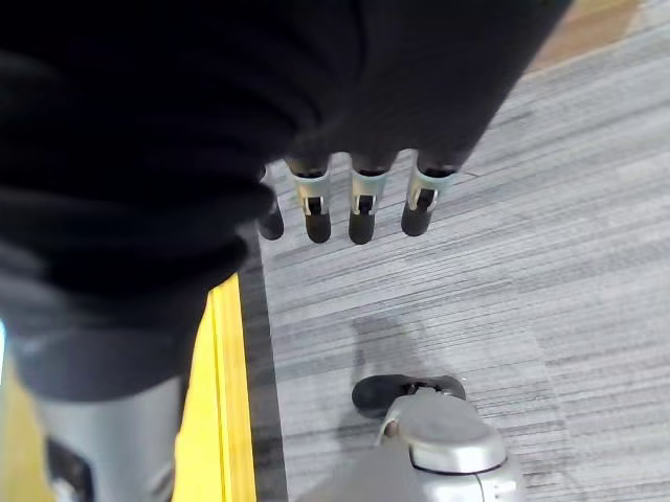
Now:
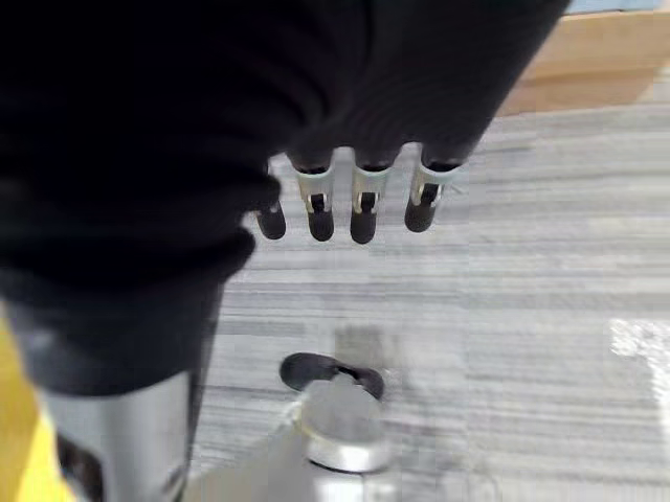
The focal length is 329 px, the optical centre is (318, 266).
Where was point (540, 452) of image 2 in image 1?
[647, 421]
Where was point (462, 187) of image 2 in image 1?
[477, 170]
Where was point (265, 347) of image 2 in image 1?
[329, 384]
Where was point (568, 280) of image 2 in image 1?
[620, 235]
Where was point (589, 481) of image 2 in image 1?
out of view
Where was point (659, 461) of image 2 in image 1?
out of view
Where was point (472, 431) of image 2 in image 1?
[571, 419]
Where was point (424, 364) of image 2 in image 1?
[498, 362]
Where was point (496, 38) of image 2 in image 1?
on the gripper
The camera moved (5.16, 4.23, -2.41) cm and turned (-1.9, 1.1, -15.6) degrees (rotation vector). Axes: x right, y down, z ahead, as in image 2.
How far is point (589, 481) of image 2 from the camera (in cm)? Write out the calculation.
In image 1: out of view, so can't triangulate
Depth ≈ 51.6 cm
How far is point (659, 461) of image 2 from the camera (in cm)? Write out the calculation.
In image 1: out of view, so can't triangulate
Depth ≈ 50.1 cm
